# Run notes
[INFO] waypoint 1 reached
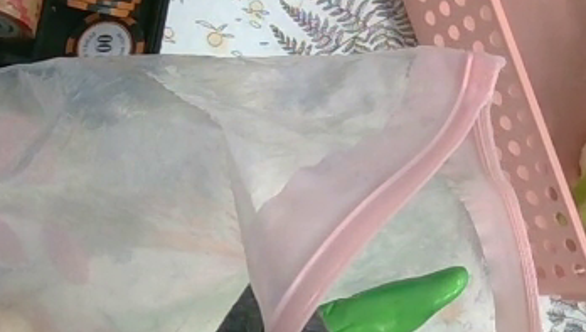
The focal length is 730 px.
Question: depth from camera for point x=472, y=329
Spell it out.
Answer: four hundred forty-two millimetres

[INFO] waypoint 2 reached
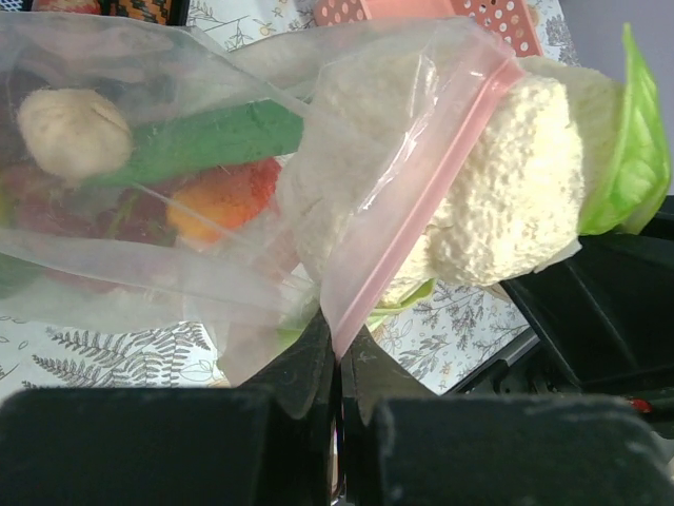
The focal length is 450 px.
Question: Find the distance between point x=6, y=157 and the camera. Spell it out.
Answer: two hundred ninety-three millimetres

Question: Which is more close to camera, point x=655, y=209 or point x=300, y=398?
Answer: point x=300, y=398

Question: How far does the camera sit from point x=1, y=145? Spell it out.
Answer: two hundred ninety-three millimetres

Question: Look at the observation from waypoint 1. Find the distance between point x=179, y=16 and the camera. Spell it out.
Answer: four hundred millimetres

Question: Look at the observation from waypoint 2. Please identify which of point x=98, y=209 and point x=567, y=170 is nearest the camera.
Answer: point x=567, y=170

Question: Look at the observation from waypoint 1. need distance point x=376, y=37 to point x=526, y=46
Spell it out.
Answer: one hundred seventeen millimetres

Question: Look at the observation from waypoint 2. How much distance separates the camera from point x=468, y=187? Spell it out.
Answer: one hundred sixteen millimetres

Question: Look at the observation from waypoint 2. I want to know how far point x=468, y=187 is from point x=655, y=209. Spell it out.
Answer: sixty-five millimetres

